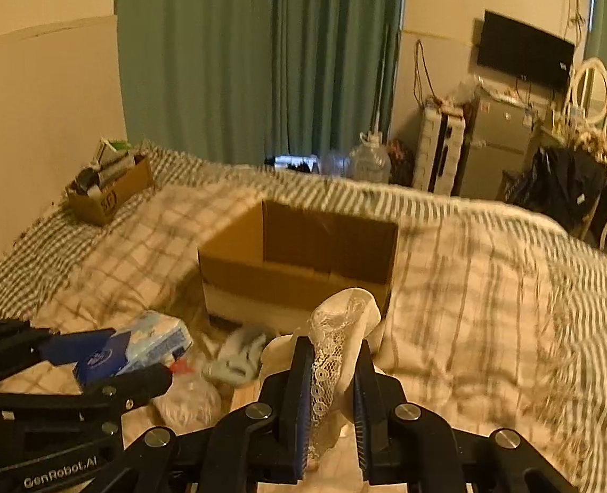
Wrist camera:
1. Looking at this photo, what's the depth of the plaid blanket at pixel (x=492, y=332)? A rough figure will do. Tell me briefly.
About 40 centimetres from the camera.
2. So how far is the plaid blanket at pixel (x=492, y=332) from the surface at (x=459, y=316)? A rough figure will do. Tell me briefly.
approx 6 centimetres
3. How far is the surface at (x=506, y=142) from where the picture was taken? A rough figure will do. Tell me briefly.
The camera is 176 centimetres from the surface at (x=506, y=142).
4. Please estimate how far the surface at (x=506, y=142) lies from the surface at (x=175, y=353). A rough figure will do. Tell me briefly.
Close to 223 centimetres.
